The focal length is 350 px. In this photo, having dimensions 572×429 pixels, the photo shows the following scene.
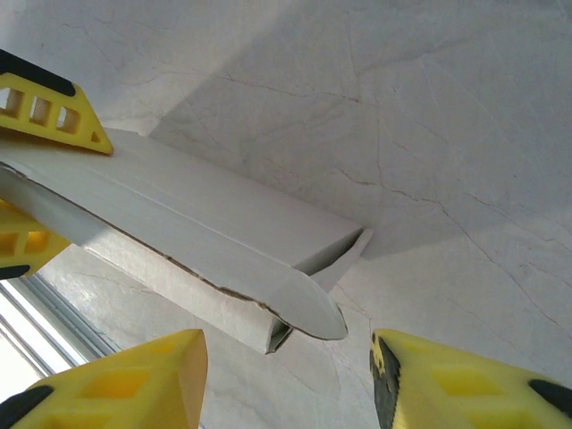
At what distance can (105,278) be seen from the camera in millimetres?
318

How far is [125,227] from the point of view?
0.392ft

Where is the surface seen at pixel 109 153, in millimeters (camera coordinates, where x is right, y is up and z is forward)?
(-85, 31, 172)

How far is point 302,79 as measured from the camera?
0.241 meters

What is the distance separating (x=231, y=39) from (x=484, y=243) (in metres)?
0.222

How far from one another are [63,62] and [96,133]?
22.6cm

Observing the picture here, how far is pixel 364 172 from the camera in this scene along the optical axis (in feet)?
0.749

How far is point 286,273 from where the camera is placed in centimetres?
11.4

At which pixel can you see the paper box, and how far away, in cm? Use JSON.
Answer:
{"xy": [205, 241], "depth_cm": 12.2}

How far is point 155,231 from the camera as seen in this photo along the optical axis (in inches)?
4.79

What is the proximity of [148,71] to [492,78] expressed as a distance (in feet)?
0.824

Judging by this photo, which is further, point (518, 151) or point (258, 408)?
point (258, 408)

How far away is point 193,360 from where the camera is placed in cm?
8.3

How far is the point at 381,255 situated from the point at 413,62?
12.2 cm

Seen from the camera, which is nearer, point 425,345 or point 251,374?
point 425,345

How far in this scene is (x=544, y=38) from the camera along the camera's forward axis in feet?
0.621

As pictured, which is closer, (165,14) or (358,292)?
(358,292)

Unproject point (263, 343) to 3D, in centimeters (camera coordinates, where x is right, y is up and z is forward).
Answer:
(-0.6, -3.9, 10.8)
